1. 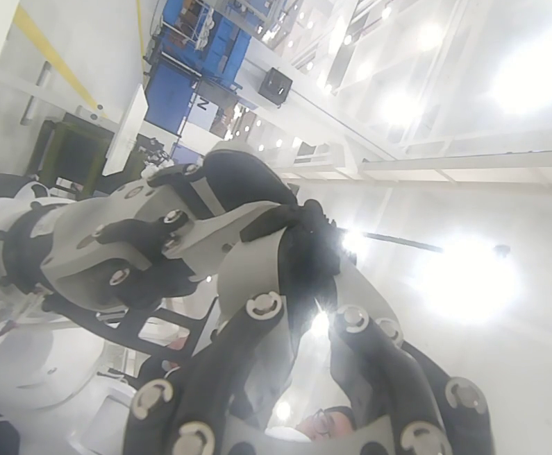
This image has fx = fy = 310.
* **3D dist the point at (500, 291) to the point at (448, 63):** 11ft
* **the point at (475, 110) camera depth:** 11ft
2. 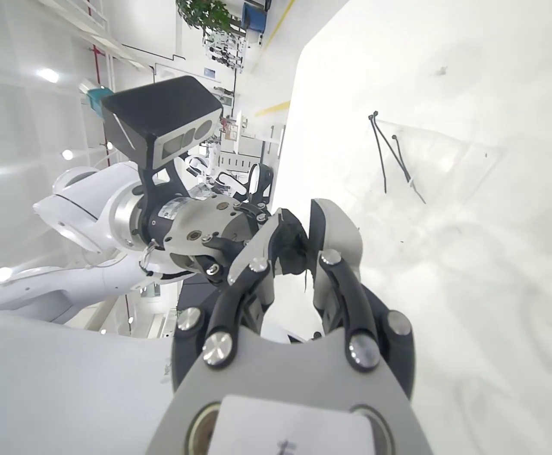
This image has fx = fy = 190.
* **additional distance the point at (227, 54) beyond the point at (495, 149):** 17ft
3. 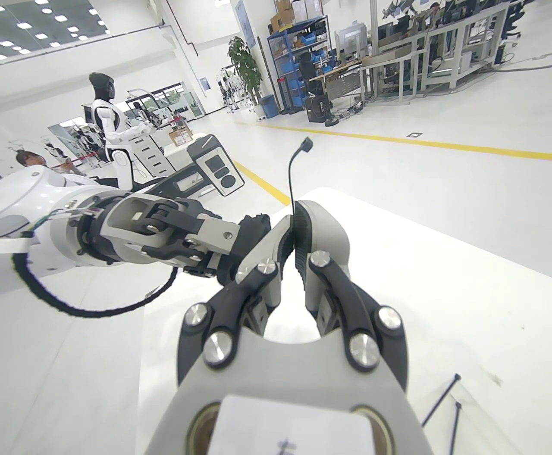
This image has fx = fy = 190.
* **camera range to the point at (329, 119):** 12ft
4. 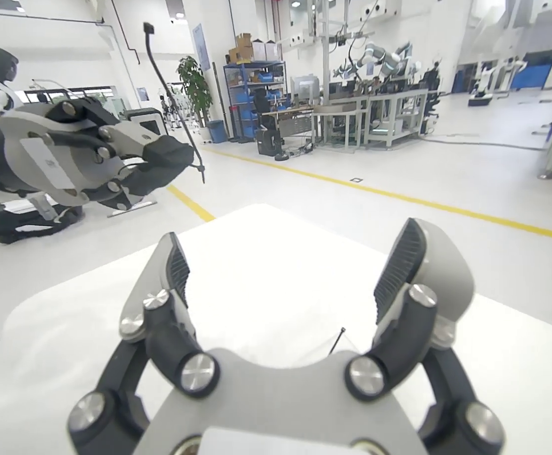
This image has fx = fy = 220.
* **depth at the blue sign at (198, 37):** 14ft
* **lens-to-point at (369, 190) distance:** 8ft
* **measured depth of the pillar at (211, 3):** 13ft
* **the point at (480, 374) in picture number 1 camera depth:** 9ft
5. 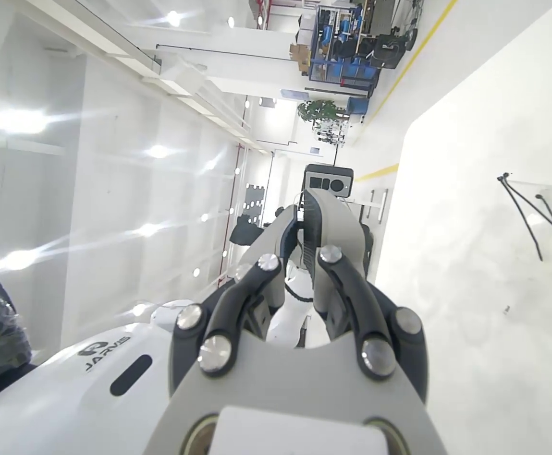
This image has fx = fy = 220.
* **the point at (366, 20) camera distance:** 9ft
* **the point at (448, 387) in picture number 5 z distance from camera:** 1ft
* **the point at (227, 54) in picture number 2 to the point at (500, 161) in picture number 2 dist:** 23ft
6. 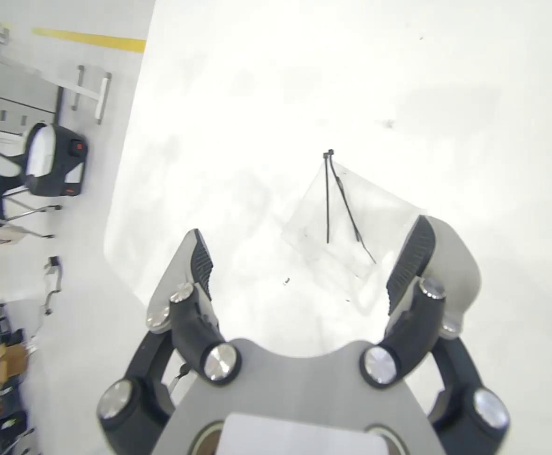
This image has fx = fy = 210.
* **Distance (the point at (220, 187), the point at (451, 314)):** 1ft
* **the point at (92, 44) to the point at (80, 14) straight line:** 2ft
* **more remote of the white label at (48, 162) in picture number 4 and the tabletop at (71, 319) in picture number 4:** the tabletop
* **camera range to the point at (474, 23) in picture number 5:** 4ft
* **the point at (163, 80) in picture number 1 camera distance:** 18ft
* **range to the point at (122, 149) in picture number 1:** 7ft
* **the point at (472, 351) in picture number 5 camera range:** 1ft
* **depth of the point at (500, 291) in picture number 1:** 9ft
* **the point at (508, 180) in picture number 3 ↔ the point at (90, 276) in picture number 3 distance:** 12ft
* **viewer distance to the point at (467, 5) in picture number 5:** 5ft
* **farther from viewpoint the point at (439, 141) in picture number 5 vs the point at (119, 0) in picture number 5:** the point at (119, 0) in picture number 5
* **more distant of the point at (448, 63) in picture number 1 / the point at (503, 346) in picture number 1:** the point at (448, 63) in picture number 1
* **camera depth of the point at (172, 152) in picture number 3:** 8ft
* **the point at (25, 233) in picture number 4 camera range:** 7ft
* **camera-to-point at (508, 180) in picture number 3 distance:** 4ft
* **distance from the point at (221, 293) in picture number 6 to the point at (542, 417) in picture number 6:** 1ft
